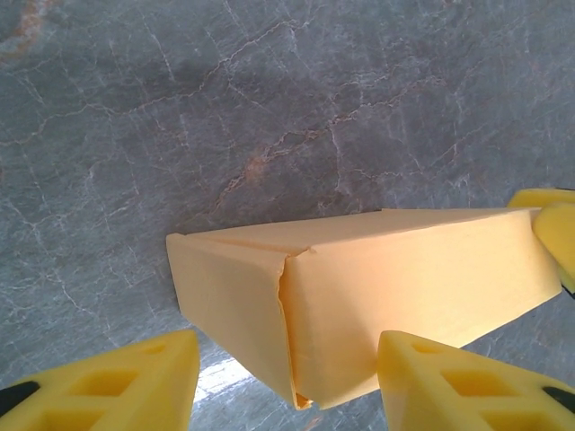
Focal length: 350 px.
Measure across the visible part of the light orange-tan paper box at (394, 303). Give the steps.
Real size ≈ 18.0 cm
Edges: (198, 326), (559, 285)
Size in pixels = √((559 - 198)² + (326 - 285)²) = 363 px
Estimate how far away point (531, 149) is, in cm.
38.3
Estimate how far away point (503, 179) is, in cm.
35.2
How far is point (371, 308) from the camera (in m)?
0.106
